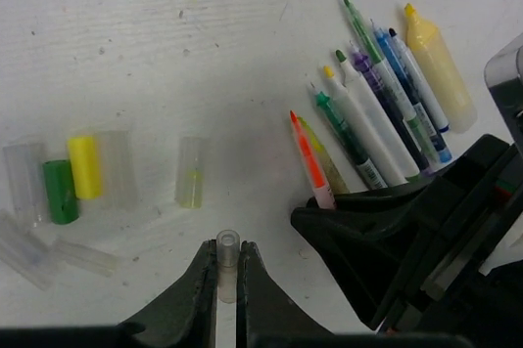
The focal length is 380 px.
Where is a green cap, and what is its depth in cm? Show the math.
Location: (57, 170)
Edges: (55, 161), (66, 222)
Span in pixels = sqrt((66 - 55)**2 + (222 - 161)**2) = 62 px
Real span ~ 3.0 cm
Depth = focal length * real span / span in pixels = 380 * 3.0 / 62 = 18.4 cm
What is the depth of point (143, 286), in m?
0.219
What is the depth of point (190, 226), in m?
0.222
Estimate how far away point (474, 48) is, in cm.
27.9
